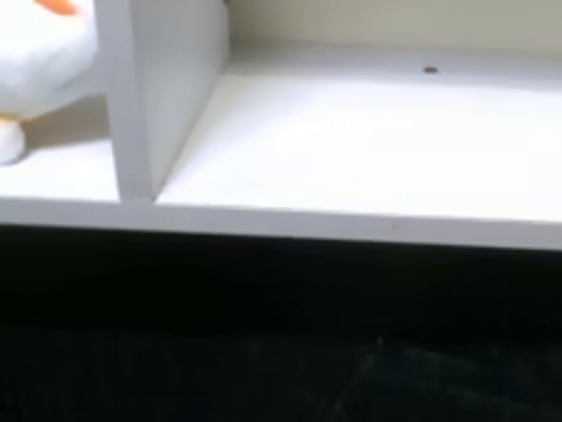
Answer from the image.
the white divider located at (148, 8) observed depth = 0.308 m.
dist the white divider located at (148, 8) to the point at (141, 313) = 0.163 m.
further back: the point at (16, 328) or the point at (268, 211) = The point at (16, 328).
